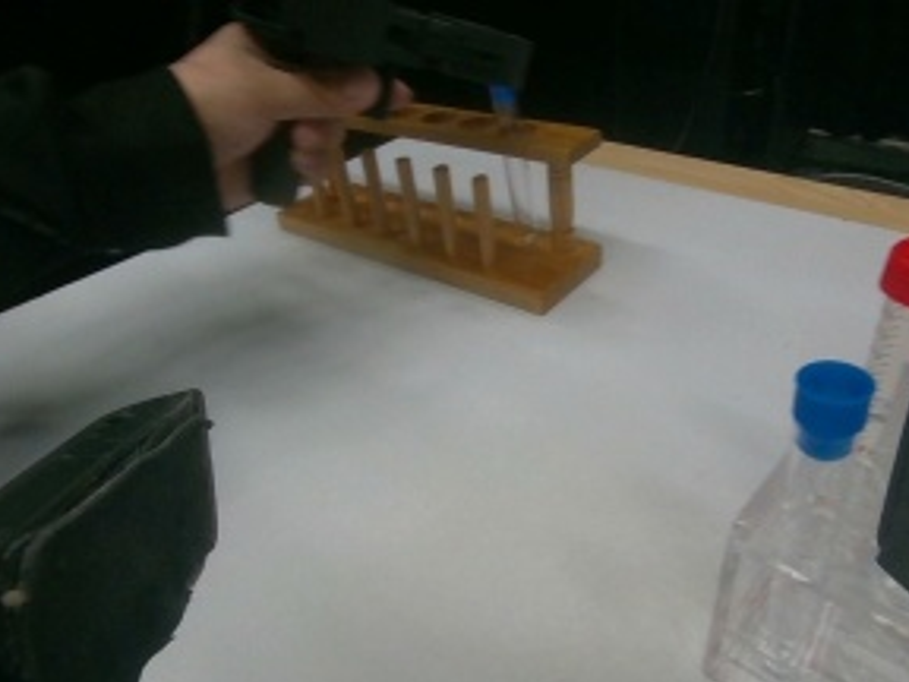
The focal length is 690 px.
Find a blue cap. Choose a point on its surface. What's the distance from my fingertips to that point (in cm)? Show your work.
Where the fingertips would meet: pixel (529, 430), depth ≈ 11.2 cm
Blue cap: pixel (837, 386), depth ≈ 15.1 cm
Forward = object depth - fingertip depth = 15.1 - 11.2 = 3.9 cm
Right of the fingertips ≈ 7.1 cm
Down from the fingertips ≈ -0.7 cm
Total distance = sqrt(forward^2 + right^2 + down^2) = sqrt(3.9^2 + 7.1^2 + (-0.7)^2) = 8.1 cm
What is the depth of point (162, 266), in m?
0.49
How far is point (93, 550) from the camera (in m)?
0.06
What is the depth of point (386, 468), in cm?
31.0
